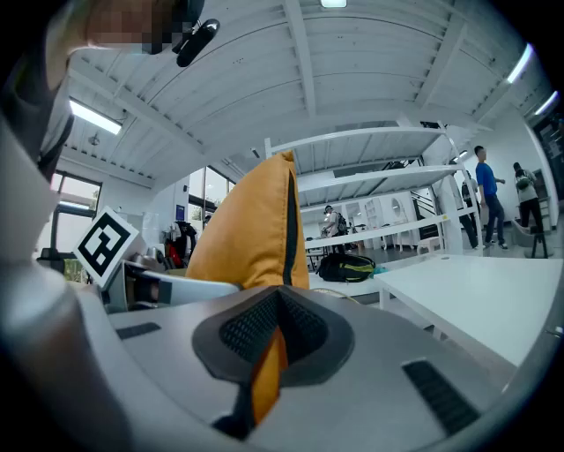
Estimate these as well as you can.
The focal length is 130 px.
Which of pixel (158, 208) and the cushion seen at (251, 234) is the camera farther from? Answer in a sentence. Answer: Seen from the camera, of pixel (158, 208) and the cushion seen at (251, 234) the further one is pixel (158, 208).
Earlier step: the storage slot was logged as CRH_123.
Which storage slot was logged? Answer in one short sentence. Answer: The logged storage slot was CRH_123.
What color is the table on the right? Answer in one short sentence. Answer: The table on the right is white.
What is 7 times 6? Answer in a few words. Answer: It is 42.
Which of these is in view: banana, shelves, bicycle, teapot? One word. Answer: Shelves
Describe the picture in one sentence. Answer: A fisheye view from a gripper shows an orange cushion held up close in a bright workshop-like room with white shelves, a white table and people in the background.
